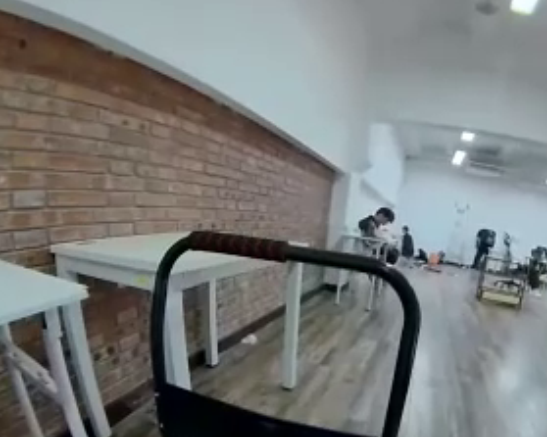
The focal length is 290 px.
> Depth of the spot at <298, 416> from the viewer? No need to be exact. Tell me briefly.
Estimated at 1.1 m.
> How far are the spot at <444, 242> and the spot at <222, 332> from each other? No need to be exact. Tell me briefly.
Estimated: 4.2 m.
> Calculate the distance from the spot at <334, 183> to the spot at <298, 416>. No need to be exact. Tell me briefly.
About 2.6 m.
> What's the range from the camera to the spot at <434, 53>? No need to be exact. Tell me briefly.
Close to 3.0 m.
> Compute the norm of the vector from the spot at <102, 193> to the spot at <538, 112>. No need to be exact. Tell me briefly.
Close to 3.7 m.
